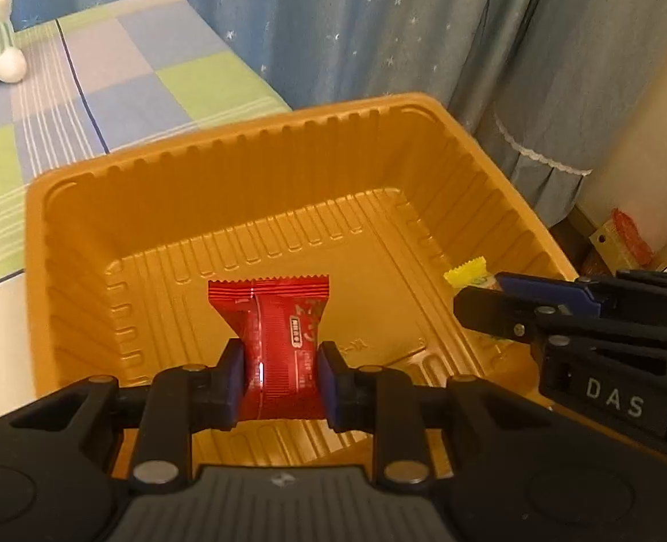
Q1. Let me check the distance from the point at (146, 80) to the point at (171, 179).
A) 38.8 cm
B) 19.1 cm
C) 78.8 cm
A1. B) 19.1 cm

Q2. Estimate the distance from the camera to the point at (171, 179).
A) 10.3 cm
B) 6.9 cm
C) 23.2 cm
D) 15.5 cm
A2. C) 23.2 cm

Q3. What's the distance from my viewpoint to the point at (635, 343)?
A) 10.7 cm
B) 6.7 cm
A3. A) 10.7 cm

